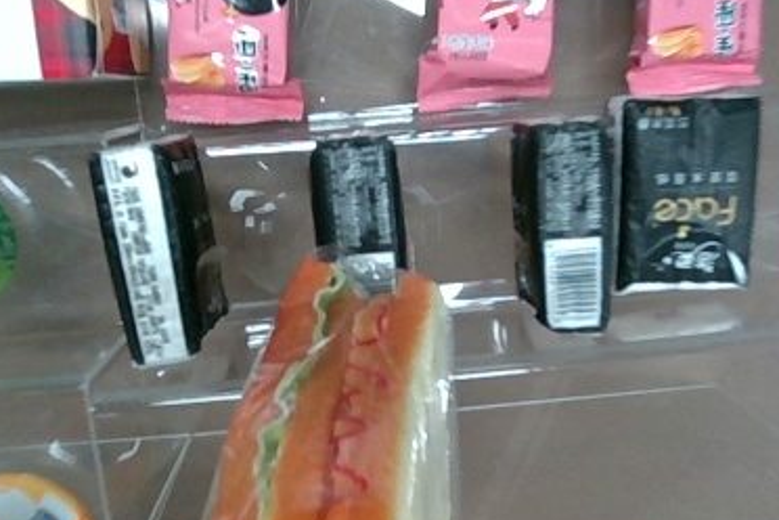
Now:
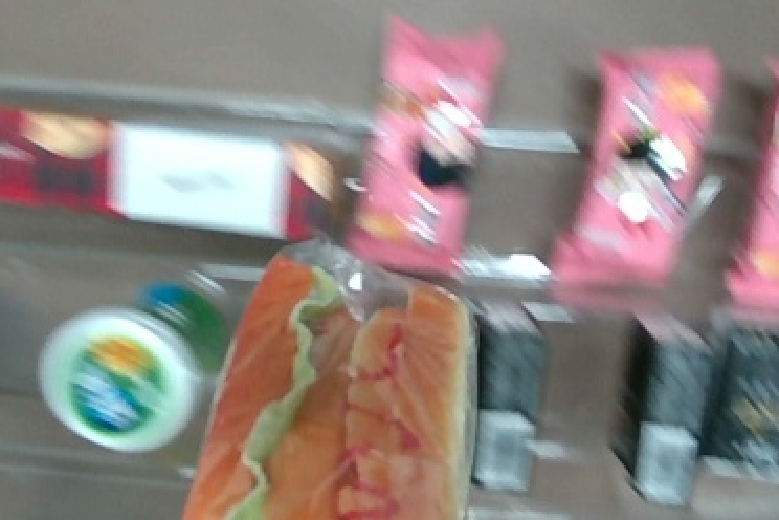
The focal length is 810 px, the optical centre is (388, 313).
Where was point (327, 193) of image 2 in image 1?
[96, 16]
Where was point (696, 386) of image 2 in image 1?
[597, 180]
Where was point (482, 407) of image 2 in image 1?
[333, 249]
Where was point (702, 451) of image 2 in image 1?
[621, 269]
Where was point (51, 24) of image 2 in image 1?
out of view
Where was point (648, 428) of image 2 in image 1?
[550, 246]
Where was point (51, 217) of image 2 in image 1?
out of view
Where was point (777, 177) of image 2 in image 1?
out of view
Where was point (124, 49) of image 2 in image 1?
out of view
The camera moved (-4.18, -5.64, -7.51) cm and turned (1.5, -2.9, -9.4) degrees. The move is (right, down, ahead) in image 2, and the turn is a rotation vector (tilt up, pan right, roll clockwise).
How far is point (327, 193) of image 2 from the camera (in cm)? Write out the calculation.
Match in image 1: (96, 16)
Lens distortion: small
Without the rotation = (96, 16) rotated by (-1.5, 2.9, 9.4) degrees = (193, 5)
Shift in y = 5 - 193 = -188 px
Pixels from centre = 5 - 313 = -308 px
Depth = (focal length · move down - pixels from centre · move ahead) / shift = (810 · (-5.64) - (-308) · (-7.51)) / (-188) = (-4568.4 - 2313.08) / (-188) = -6881.48 / (-188) = 36.6 cm
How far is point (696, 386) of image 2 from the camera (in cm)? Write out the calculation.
Match in image 1: (597, 180)
Lens distortion: small
Without the rotation = (597, 180) rotated by (-1.5, 2.9, 9.4) degrees = (658, 239)
Shift in y = 239 - 386 = -147 px
Pixels from centre = 239 - 313 = -74 px
Depth = (focal length · move down - pixels from centre · move ahead) / shift = (810 · (-5.64) - (-74) · (-7.51)) / (-147) = (-4568.4 - 555.74) / (-147) = -5124.14 / (-147) = 34.9 cm
